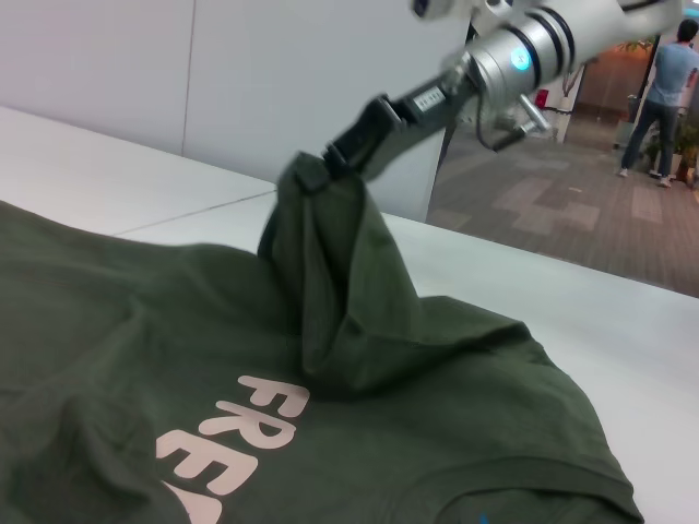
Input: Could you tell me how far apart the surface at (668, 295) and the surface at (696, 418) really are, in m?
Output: 0.302 metres
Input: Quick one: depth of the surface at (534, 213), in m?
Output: 4.252 metres
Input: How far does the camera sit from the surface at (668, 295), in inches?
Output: 29.4 inches
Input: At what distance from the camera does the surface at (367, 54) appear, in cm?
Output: 88.5 centimetres
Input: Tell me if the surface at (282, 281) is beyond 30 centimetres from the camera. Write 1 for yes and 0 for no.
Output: 1
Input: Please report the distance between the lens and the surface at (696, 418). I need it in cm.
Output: 47.6 centimetres
